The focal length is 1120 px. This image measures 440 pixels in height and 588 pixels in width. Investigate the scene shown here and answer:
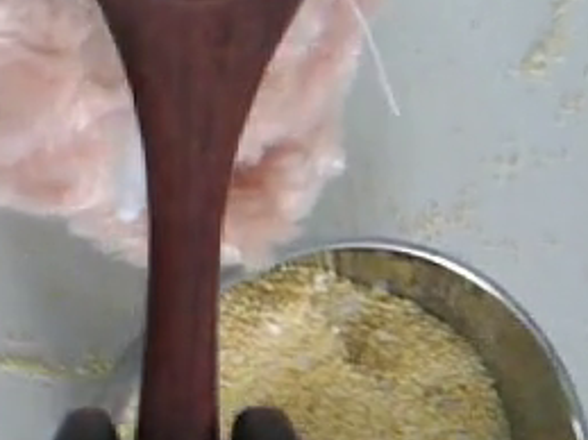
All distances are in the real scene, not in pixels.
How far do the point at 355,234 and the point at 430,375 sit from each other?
0.055 meters

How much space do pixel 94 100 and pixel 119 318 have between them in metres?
0.144

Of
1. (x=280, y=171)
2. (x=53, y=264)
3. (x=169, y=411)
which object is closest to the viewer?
(x=169, y=411)

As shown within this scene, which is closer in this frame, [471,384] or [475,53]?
[471,384]

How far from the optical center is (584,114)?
1.263ft

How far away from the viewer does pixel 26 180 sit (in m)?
0.183

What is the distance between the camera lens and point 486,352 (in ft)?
1.011

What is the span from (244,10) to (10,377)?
0.687ft

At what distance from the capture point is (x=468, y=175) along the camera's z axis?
363mm

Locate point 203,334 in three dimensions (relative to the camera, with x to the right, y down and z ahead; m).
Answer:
(-0.008, 0.011, 0.104)

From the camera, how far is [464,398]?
0.310 m

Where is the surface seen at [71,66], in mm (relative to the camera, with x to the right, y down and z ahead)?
(-34, -23, 168)

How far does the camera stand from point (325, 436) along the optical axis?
0.299m

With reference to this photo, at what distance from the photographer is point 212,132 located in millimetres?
108

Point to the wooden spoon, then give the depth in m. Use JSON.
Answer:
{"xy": [180, 153], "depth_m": 0.107}

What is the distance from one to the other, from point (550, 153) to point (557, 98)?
1.8 cm

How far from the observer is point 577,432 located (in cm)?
29.7

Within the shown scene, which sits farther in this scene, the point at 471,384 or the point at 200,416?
the point at 471,384
